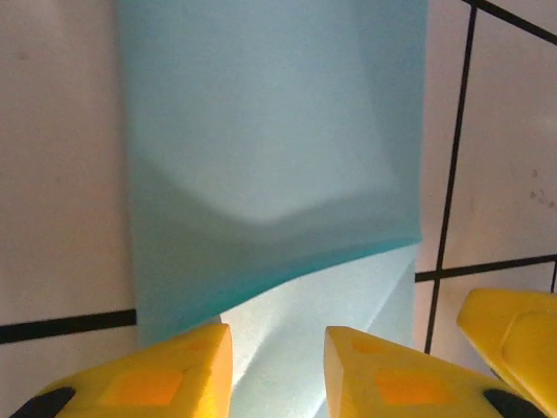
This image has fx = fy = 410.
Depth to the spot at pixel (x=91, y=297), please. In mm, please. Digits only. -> 89
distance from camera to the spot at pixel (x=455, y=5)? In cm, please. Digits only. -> 13.9
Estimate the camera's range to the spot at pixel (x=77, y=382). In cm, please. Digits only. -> 6.6
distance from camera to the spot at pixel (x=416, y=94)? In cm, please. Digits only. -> 13.5
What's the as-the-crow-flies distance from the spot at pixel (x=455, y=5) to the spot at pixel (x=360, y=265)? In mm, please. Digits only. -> 94
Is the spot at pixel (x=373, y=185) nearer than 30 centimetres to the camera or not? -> Yes.
